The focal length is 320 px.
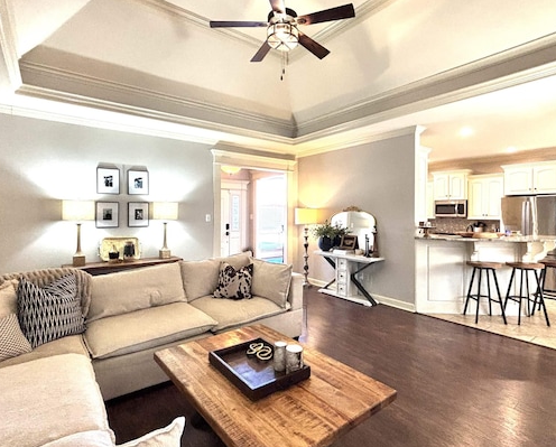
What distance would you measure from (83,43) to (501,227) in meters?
7.50

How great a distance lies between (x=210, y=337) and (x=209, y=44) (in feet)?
11.5

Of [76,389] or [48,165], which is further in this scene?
[48,165]

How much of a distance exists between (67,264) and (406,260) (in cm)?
453

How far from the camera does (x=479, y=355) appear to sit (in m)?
2.97

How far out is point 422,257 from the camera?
4321mm

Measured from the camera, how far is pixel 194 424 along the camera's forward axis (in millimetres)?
2105

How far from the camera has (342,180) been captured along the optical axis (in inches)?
212

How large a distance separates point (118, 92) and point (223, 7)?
1.66 metres

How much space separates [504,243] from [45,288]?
5.03 m

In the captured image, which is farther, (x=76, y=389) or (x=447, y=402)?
(x=447, y=402)

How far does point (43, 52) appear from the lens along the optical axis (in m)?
3.43

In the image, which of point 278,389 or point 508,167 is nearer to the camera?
point 278,389

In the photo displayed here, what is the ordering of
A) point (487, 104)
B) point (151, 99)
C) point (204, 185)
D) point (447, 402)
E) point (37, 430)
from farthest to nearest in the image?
point (204, 185) → point (151, 99) → point (487, 104) → point (447, 402) → point (37, 430)

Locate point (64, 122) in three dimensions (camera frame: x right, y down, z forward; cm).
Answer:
(-272, -130, 414)

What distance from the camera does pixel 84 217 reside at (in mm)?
4088

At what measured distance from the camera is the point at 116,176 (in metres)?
4.50

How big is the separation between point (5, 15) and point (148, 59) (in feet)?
6.32

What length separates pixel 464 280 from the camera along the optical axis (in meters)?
4.24

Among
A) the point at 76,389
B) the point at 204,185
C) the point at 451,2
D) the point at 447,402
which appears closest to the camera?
the point at 76,389

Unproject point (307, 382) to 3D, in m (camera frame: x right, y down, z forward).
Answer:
(0.17, 0.86, 1.73)

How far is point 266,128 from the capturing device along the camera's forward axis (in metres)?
5.26

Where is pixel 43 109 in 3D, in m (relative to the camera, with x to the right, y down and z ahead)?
(-2.80, -1.38, 3.89)
